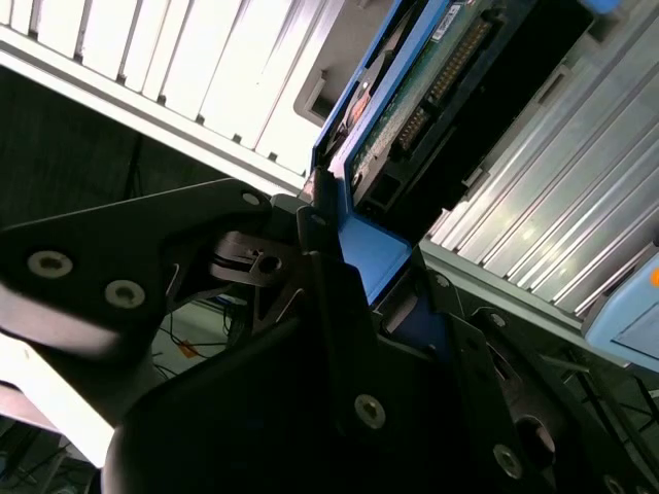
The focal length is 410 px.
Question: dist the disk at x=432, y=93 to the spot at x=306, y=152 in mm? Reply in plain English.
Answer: Somewhere around 314 mm.

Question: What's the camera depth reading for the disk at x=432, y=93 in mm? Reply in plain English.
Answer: Approximately 116 mm.

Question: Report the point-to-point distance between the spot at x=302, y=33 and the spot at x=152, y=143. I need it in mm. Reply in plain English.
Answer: It's about 1017 mm.

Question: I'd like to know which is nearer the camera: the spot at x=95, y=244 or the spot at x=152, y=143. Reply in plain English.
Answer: It's the spot at x=95, y=244.

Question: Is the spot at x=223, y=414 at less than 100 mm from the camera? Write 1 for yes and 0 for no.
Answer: 1

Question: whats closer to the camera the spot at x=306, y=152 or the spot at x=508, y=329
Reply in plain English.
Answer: The spot at x=508, y=329 sits closer.

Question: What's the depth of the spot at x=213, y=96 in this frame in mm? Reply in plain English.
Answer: It's 392 mm away.

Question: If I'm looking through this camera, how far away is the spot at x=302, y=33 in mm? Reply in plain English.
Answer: It's about 363 mm away.

